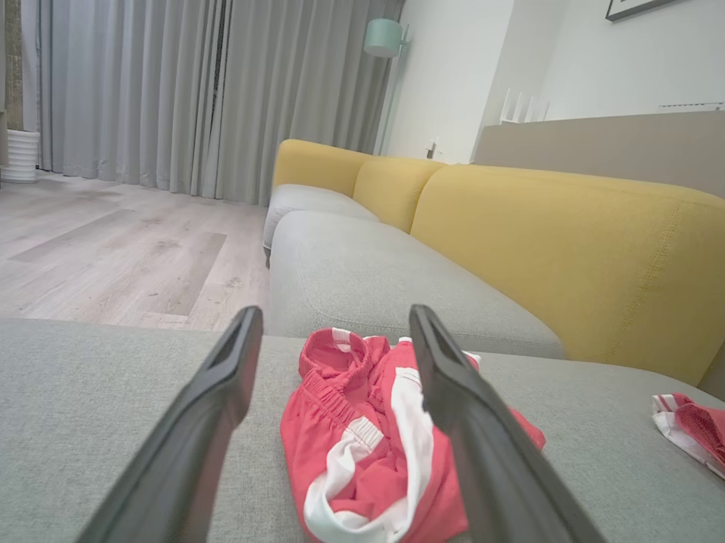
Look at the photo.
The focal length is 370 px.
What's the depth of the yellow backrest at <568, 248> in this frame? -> 873mm
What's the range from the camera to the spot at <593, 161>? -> 1263mm
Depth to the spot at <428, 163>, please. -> 1837mm
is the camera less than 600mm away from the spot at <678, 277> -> no
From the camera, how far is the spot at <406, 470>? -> 218mm
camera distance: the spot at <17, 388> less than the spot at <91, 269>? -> yes
